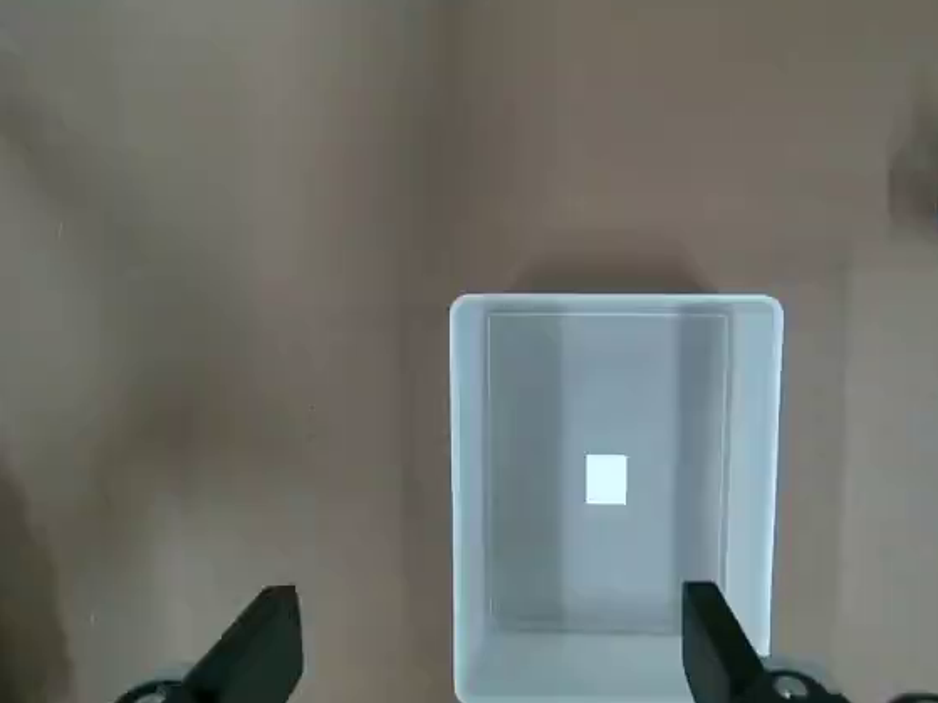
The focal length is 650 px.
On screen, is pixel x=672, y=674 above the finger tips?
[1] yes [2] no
2

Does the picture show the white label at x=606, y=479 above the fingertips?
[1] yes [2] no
1

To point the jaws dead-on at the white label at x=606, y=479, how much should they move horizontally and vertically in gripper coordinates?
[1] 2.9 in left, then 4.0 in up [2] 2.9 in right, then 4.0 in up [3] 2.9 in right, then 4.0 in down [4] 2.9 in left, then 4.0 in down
3

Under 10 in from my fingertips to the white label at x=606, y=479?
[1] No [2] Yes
1

